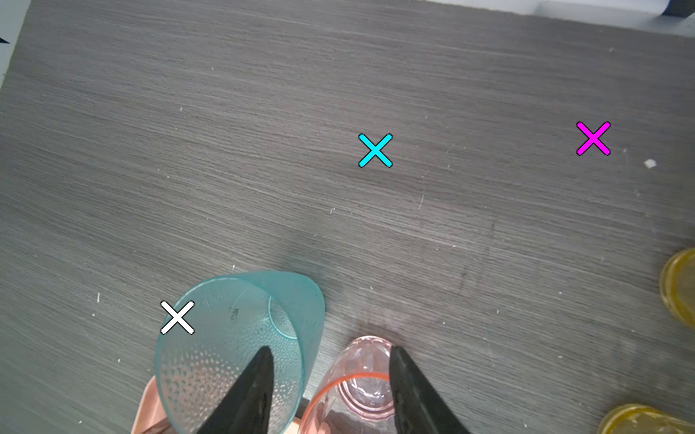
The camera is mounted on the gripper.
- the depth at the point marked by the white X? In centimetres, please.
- 12.2 centimetres.
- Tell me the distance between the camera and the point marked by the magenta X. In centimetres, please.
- 20.5 centimetres.
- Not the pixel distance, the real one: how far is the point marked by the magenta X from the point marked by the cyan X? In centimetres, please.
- 18.2 centimetres.
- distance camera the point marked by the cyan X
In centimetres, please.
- 23.2 centimetres.
